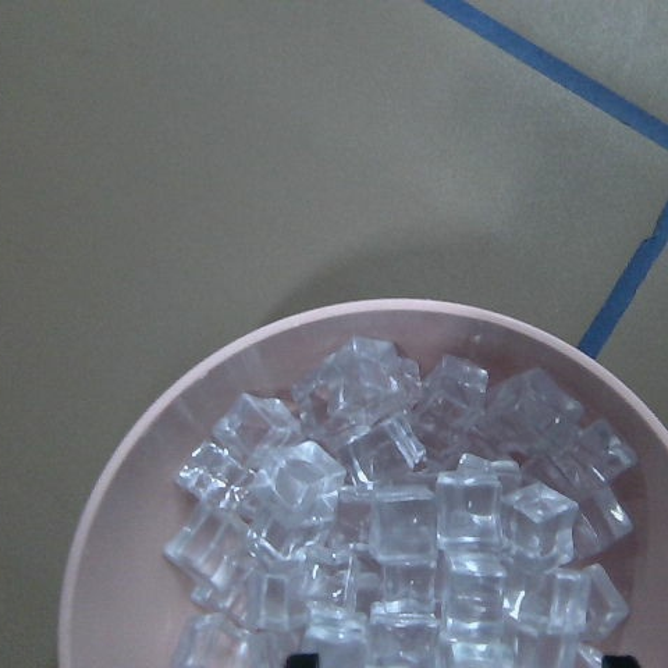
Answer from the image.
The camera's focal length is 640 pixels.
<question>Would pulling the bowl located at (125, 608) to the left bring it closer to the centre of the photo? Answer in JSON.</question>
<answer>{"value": "no"}</answer>
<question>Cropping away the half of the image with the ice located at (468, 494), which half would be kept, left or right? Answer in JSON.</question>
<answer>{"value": "left"}</answer>
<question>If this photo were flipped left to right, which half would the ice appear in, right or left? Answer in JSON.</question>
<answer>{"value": "left"}</answer>
